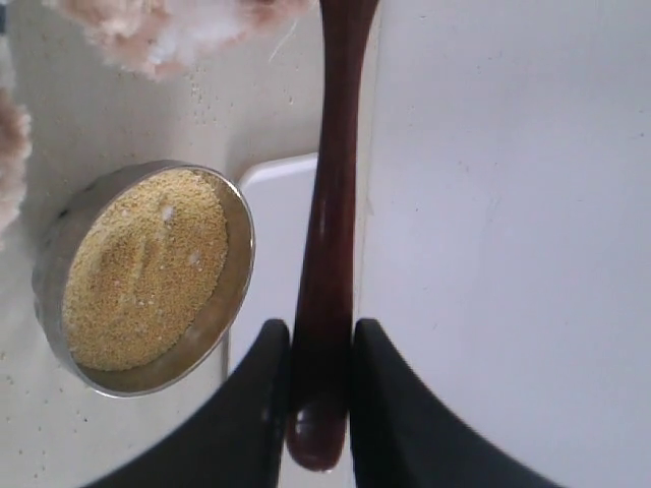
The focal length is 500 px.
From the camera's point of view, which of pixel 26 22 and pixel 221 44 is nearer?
pixel 221 44

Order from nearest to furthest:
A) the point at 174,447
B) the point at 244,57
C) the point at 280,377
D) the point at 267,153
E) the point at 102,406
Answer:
the point at 174,447, the point at 280,377, the point at 102,406, the point at 244,57, the point at 267,153

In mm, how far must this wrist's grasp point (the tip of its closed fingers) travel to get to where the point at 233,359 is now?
360

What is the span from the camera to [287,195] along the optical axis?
18.88 inches

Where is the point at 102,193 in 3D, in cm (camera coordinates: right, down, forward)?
(-11.1, -1.5, 25.3)

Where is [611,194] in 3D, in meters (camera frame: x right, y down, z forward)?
(0.264, -0.026, 0.465)

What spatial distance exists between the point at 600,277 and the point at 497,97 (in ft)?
0.664

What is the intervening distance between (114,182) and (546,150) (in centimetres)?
40.1

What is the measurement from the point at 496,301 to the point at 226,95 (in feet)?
1.223

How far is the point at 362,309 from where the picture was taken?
2.250 ft

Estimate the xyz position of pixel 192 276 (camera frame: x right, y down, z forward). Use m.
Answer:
(-0.089, 0.036, 0.341)

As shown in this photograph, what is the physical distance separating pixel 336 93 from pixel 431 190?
475 millimetres

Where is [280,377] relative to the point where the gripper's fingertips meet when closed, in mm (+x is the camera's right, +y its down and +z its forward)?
(-7, -4, -30)

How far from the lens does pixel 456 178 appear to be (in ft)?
1.816

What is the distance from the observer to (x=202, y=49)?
160mm

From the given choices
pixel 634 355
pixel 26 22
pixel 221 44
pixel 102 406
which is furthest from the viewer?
pixel 634 355

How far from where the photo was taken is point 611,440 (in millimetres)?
528

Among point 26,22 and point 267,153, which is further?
point 267,153

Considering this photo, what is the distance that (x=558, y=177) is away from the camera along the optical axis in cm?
48.9

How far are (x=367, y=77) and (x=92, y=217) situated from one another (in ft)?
1.270

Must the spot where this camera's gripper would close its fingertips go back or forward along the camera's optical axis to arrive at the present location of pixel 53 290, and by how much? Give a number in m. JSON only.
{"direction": "forward", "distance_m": 0.120}

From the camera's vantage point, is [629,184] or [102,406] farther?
[629,184]

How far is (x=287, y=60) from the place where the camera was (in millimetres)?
433

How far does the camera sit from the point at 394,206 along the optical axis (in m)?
0.612

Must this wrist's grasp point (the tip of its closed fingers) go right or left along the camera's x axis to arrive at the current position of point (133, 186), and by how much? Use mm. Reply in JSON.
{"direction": "left", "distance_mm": 96}

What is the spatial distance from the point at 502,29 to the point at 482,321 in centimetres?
31.5

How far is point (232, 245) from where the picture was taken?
0.350m
